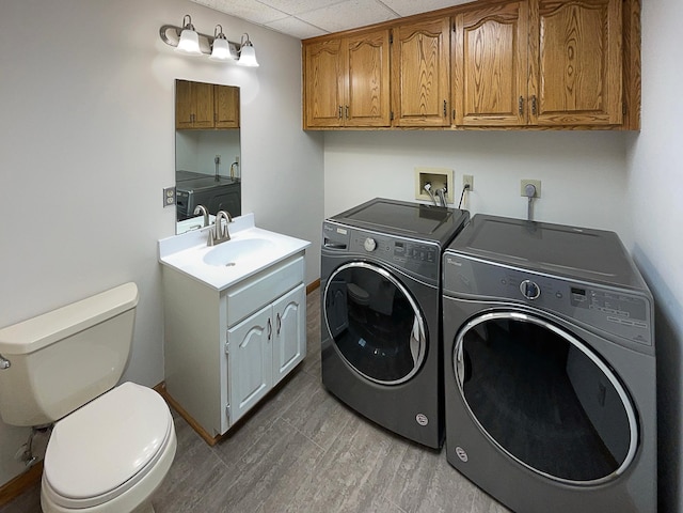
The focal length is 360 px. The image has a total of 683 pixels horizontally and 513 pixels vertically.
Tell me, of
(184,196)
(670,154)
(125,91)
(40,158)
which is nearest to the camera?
(670,154)

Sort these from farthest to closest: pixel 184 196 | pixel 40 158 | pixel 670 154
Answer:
pixel 184 196 → pixel 40 158 → pixel 670 154

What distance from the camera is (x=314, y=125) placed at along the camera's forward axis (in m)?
2.84

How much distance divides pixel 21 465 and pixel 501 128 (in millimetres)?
2782

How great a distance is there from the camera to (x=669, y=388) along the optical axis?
1282mm

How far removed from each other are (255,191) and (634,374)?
7.33ft

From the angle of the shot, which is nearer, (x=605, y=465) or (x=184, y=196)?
(x=605, y=465)

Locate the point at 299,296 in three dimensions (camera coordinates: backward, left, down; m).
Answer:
(-2.19, 0.25, 0.24)

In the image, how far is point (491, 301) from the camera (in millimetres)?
1363

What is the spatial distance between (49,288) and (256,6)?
1.78 metres

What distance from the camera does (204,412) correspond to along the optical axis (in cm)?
185

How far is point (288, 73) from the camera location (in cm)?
269

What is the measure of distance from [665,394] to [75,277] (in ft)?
7.99

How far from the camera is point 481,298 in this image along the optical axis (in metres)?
1.39

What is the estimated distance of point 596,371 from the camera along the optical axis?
1.18m

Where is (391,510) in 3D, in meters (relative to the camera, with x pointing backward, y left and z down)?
(-1.51, -0.21, 1.05)

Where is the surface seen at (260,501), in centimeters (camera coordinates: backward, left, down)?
(-155, 34, 104)

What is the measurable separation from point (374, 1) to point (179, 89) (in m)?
1.15

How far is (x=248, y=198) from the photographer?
8.21ft

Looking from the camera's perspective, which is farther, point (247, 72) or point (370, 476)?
point (247, 72)

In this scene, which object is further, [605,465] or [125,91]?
[125,91]

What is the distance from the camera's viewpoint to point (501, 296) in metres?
1.34

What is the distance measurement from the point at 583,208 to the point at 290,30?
2.18m
